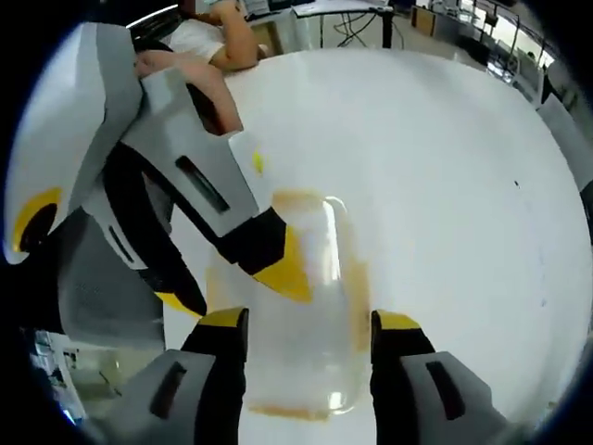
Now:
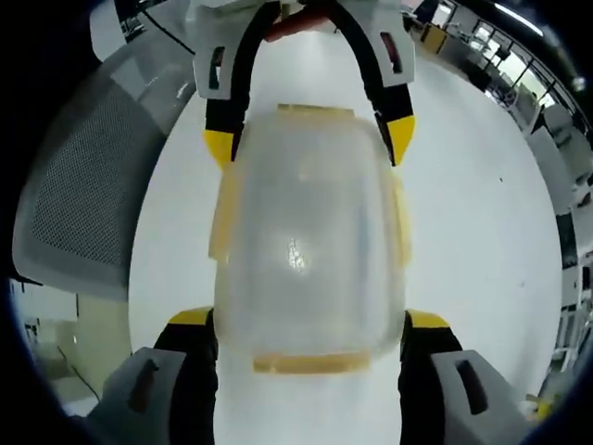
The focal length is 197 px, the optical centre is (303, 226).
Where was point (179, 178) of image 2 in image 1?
[188, 253]
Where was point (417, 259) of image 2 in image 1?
[406, 312]
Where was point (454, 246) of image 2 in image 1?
[453, 288]
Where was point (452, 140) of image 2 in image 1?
[455, 154]
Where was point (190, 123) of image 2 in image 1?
hidden
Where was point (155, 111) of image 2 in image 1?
hidden
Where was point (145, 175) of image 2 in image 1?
hidden
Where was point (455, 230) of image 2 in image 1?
[455, 270]
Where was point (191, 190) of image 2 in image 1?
[199, 265]
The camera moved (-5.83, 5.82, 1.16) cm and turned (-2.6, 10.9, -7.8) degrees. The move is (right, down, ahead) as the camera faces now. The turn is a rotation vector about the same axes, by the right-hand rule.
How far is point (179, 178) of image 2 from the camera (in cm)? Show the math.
Same point in image 1: (188, 253)
Lens distortion: too large to triangulate
Estimated depth ≈ 19.1 cm
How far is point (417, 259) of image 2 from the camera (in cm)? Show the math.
Same point in image 1: (406, 312)
Lens distortion: too large to triangulate
Estimated depth ≈ 17.8 cm
